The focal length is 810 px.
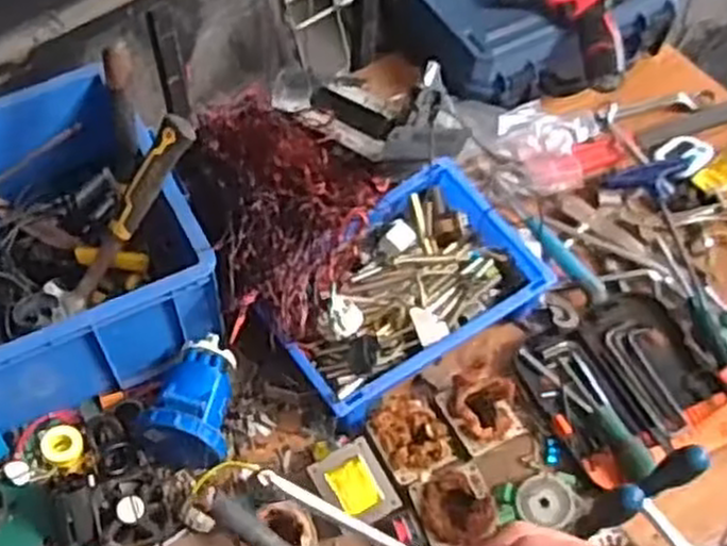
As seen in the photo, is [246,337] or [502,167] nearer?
[246,337]

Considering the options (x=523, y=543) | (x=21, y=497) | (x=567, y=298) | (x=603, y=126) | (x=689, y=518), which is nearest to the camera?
(x=523, y=543)

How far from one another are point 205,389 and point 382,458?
0.211 metres

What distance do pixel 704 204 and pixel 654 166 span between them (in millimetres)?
88

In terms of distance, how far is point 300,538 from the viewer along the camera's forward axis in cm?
83.2

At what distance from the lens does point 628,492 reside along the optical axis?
0.760m

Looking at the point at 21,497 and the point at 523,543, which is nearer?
the point at 523,543

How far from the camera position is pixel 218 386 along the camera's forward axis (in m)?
0.890

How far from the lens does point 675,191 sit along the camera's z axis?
1153 millimetres

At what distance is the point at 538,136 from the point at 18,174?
705mm

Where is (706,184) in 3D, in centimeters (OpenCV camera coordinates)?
(46.4, -11.5, 118.1)

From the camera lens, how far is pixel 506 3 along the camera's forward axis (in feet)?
3.964

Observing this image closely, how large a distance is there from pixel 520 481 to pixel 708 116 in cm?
66.3

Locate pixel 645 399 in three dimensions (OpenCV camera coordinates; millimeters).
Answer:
(334, 154, 994)

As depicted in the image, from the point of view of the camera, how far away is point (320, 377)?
897 mm

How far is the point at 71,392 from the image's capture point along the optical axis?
910 millimetres

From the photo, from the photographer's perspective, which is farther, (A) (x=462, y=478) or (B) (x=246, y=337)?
(B) (x=246, y=337)

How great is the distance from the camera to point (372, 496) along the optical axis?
33.53 inches

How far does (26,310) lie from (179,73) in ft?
1.496

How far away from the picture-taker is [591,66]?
1.146m

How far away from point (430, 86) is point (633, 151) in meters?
0.307

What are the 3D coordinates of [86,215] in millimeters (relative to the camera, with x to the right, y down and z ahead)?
(-372, -77, 1065)

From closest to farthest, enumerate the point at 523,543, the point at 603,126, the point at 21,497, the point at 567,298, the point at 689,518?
1. the point at 523,543
2. the point at 21,497
3. the point at 689,518
4. the point at 567,298
5. the point at 603,126
